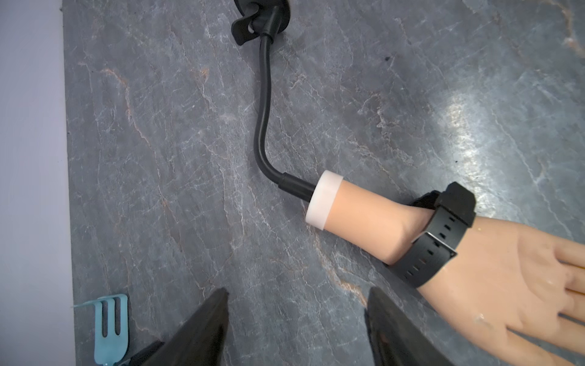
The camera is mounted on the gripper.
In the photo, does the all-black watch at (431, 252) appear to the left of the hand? No
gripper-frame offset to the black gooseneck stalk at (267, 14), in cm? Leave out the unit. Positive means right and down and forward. -3.1, -13.9, 21.8
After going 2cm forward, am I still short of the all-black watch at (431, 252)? Yes
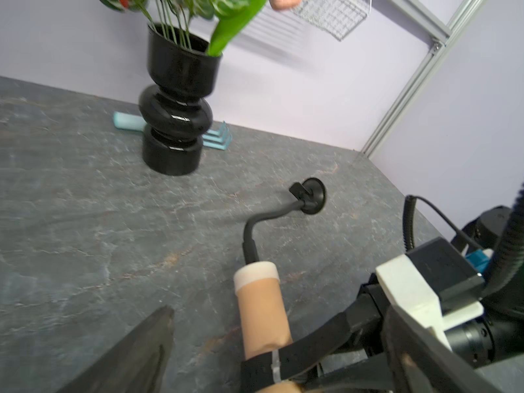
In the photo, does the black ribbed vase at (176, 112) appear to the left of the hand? Yes
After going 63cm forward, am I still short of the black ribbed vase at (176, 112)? No
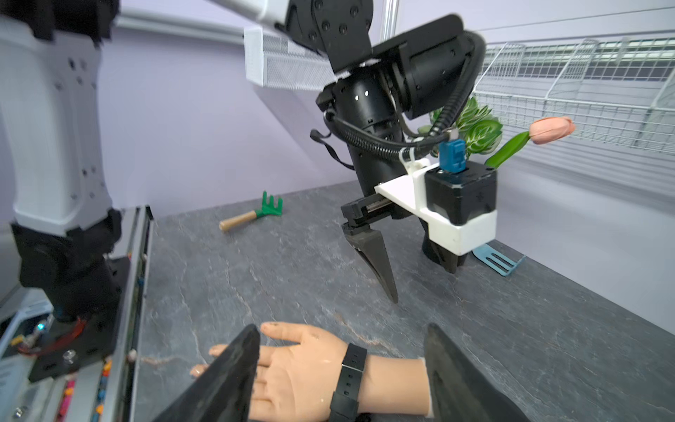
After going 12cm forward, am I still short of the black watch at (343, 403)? No
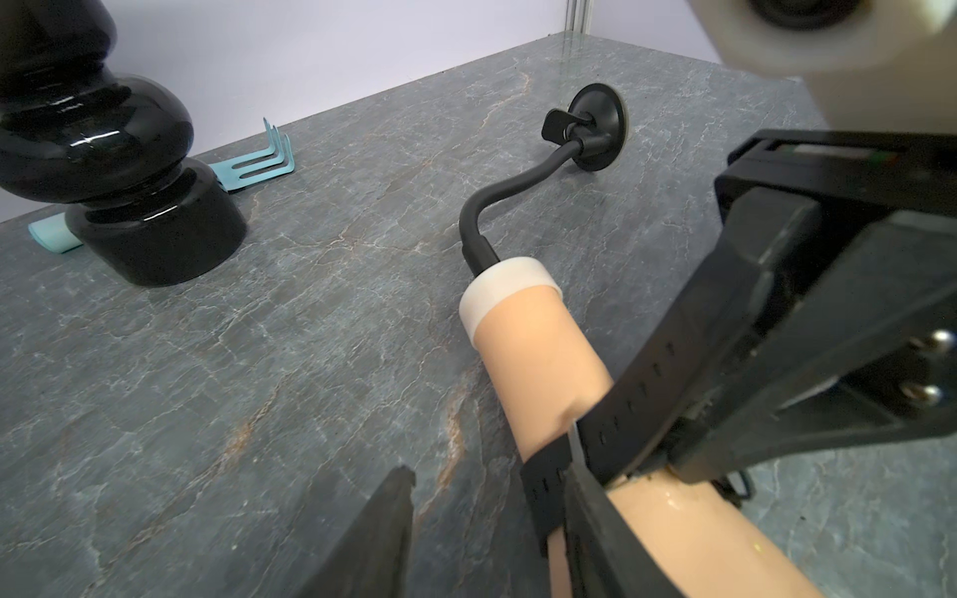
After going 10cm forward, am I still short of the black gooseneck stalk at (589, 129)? Yes
